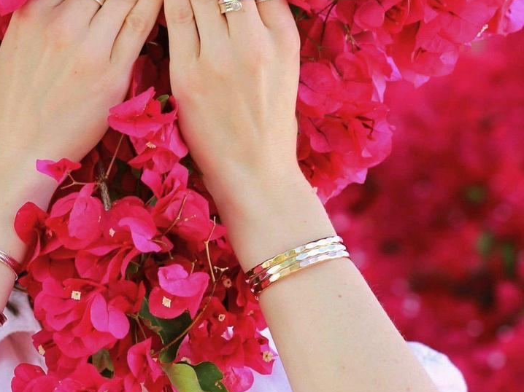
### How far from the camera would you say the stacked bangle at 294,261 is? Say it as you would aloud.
eighty-four centimetres

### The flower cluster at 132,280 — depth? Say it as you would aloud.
eighty-two centimetres

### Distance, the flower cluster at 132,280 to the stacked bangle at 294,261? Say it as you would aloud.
ten centimetres

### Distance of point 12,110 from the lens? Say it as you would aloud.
eighty-nine centimetres

